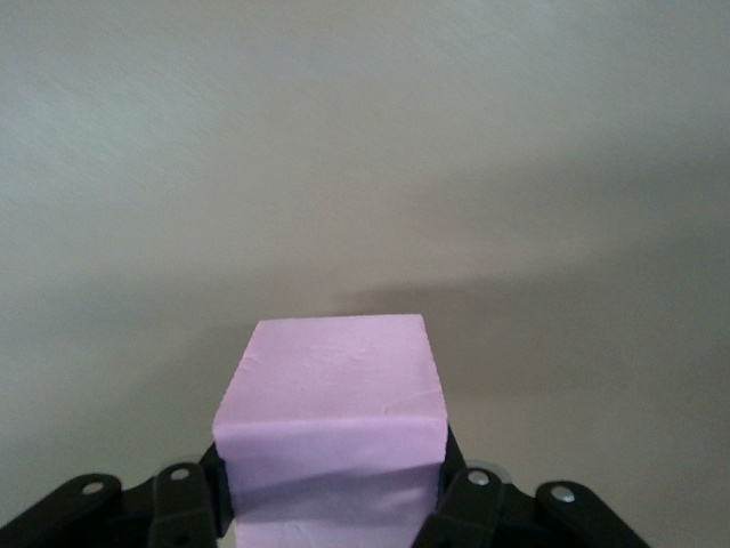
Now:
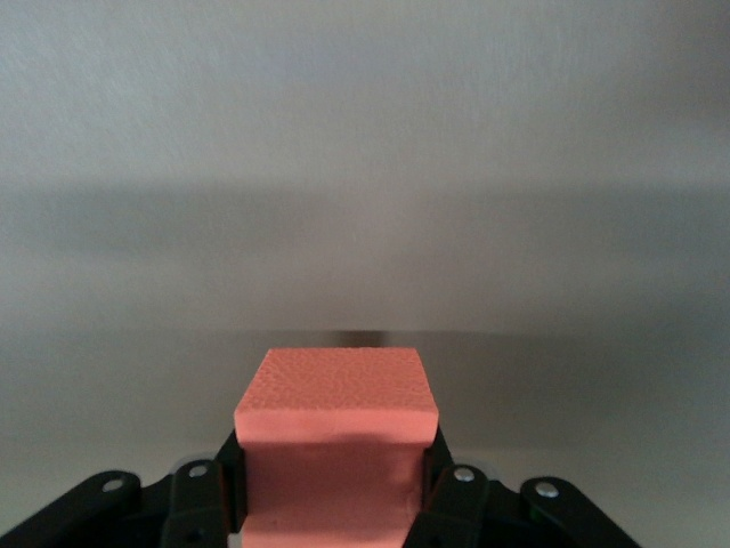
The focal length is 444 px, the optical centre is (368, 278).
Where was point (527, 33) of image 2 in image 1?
out of view
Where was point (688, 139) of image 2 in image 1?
out of view
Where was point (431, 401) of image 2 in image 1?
moved
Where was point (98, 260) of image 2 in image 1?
[256, 56]
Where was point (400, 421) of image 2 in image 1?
moved
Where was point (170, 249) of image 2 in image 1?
[327, 21]
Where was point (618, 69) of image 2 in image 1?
out of view
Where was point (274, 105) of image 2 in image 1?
out of view
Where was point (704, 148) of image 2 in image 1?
out of view
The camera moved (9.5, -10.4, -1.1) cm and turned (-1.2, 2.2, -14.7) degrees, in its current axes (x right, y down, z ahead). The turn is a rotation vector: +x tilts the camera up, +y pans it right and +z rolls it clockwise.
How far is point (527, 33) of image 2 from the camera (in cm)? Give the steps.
Same point in image 1: out of view, so can't triangulate
Estimated depth ≈ 17.2 cm
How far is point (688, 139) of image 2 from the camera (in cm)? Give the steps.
Same point in image 1: out of view, so can't triangulate
Estimated depth ≈ 18.3 cm
